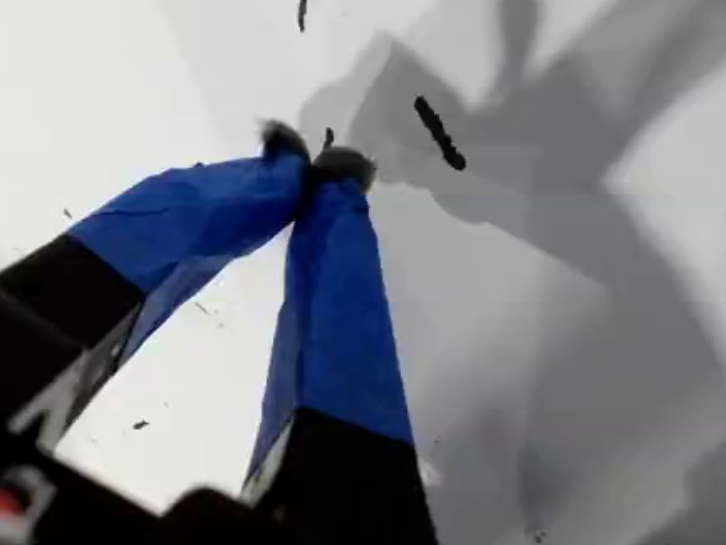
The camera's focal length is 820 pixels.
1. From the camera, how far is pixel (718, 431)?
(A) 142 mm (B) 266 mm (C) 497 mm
(A) 142 mm
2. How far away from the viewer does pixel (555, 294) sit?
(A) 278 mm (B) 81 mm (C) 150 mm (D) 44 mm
(C) 150 mm
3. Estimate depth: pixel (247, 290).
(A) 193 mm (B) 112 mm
(A) 193 mm
